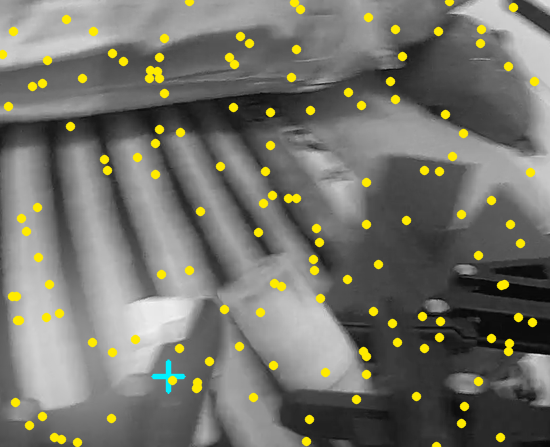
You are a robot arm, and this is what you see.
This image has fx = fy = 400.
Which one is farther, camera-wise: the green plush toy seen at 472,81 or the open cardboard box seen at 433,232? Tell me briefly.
The green plush toy is further.
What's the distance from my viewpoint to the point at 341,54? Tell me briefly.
Looks like 55.0 cm.
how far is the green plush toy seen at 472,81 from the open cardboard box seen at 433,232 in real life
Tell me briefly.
About 43.0 cm apart.
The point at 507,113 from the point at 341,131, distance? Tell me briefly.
roughly 33.3 cm
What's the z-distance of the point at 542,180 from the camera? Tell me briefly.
About 63.2 cm from the camera.
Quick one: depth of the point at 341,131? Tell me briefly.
Maybe 61.2 cm.
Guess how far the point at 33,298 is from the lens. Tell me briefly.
Around 27.8 cm.
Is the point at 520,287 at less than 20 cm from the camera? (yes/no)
yes
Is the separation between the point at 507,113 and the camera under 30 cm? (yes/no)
no
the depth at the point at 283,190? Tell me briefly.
About 51.7 cm from the camera.
